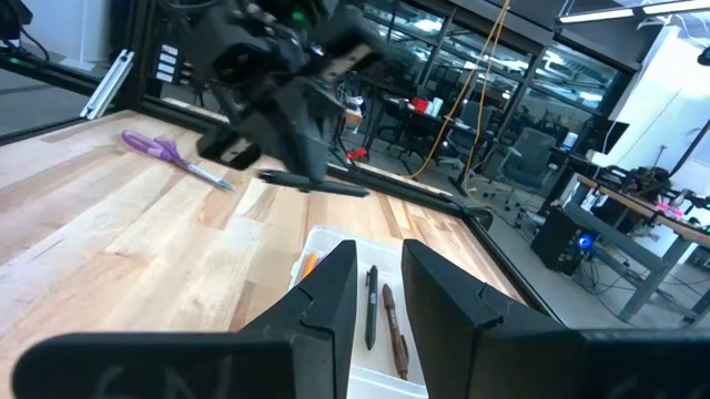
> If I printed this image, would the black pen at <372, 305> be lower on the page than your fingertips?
yes
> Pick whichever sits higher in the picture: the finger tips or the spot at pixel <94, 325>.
the finger tips
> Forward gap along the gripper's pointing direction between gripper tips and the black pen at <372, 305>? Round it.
about 23 centimeters
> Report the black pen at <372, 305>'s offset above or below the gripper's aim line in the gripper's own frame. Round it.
20 centimeters down
